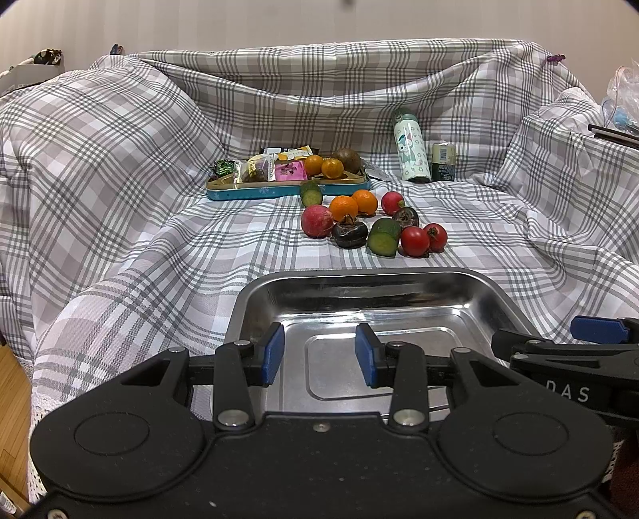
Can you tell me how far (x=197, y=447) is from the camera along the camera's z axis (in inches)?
1.86

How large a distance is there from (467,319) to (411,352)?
0.216 m

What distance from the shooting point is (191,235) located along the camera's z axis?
37.4 centimetres

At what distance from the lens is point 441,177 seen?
0.620 meters

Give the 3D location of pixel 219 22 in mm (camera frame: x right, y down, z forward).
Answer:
(-255, -589, 531)

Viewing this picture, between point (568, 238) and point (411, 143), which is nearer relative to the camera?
point (568, 238)

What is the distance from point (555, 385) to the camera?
9.8 centimetres

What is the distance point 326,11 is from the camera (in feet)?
1.735

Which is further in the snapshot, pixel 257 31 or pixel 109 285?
pixel 257 31

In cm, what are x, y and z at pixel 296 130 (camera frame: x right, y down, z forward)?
(-6.0, -31.4, 67.1)

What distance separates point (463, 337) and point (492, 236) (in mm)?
213

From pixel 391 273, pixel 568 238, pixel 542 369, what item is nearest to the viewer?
pixel 542 369

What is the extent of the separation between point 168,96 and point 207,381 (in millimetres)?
663

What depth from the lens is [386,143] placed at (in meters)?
0.689

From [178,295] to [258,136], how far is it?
1.776 feet

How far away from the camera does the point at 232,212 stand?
18.30 inches

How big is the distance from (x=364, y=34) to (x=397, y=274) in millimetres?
611

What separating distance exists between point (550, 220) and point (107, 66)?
43.55 inches

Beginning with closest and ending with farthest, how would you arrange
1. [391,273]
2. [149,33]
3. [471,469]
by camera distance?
1. [471,469]
2. [391,273]
3. [149,33]

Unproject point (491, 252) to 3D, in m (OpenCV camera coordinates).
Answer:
(0.224, -0.010, 0.350)

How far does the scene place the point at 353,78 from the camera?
23.83 inches

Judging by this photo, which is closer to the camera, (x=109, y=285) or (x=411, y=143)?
(x=109, y=285)

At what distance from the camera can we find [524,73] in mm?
513
